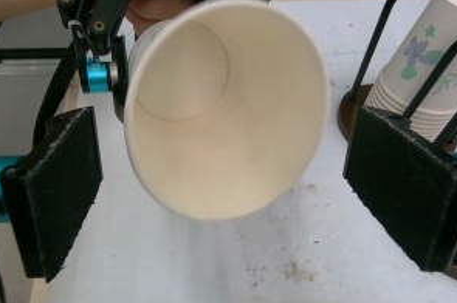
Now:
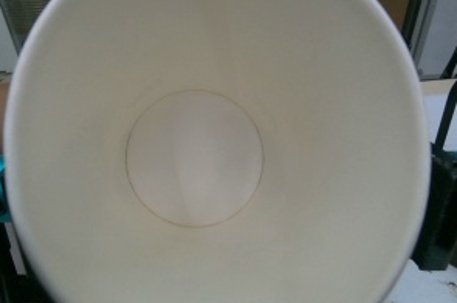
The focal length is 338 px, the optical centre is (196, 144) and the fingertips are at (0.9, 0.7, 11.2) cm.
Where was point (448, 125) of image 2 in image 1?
[381, 31]
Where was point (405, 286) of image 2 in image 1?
[323, 172]
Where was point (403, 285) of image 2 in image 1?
[322, 171]
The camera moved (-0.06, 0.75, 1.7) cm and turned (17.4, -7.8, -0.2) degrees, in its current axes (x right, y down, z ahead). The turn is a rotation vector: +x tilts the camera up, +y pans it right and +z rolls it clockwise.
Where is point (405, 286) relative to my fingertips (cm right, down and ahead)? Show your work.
Same point in image 1: (323, 172)
Lens distortion: small, but the shift is too small to rely on once the turn is undone
Depth ~ 23.9 cm
Right of the camera ~ 14.9 cm
Down from the camera ~ 10.2 cm
From the fingertips = (right, down, depth) - fingertips = (14.9, 10.2, 23.9) - (0.9, 0.7, 11.2) = (14.0, 9.5, 12.7) cm
Would closing now pinch that exact spot? no
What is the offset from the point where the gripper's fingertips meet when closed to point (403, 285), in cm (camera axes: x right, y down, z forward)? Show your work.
Same point in image 1: (322, 171)
Lens distortion: small, but the shift is too small to rely on once the turn is undone
Depth ~ 24.0 cm
Right of the camera ~ 14.9 cm
Down from the camera ~ 10.1 cm
From the fingertips = (right, down, depth) - fingertips = (14.9, 10.1, 24.0) - (0.9, 0.7, 11.2) = (14.0, 9.4, 12.8) cm
Would closing now pinch that exact spot? no
